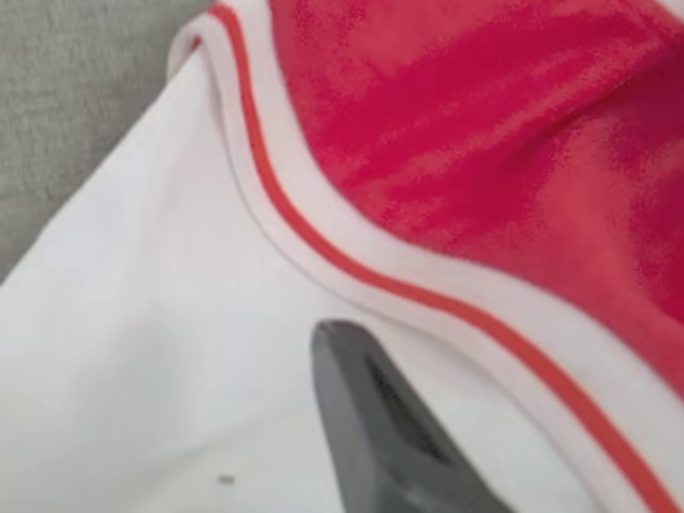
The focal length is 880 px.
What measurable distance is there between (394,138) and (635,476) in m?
0.071

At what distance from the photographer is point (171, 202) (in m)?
0.156

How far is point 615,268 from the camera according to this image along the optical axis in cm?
15.1

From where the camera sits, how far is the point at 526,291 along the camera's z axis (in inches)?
5.90

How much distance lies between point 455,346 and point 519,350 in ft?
0.035

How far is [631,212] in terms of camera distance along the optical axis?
0.528ft

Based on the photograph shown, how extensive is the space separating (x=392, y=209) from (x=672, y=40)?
6.1cm

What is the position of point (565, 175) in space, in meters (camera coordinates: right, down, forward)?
(0.038, -0.014, 0.166)

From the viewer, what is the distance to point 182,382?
0.484 ft

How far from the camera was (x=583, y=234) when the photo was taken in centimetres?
15.5

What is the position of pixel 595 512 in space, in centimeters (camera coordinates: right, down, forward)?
(3.6, 3.7, 13.9)

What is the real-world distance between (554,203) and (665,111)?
0.035 meters

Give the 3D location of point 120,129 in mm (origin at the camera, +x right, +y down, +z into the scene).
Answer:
(-45, -26, 174)

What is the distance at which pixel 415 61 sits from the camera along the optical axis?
165 mm

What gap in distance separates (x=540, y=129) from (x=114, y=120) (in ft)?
0.271

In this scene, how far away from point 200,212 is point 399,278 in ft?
0.121

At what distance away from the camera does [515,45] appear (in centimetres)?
17.0

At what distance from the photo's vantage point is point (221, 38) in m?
0.159
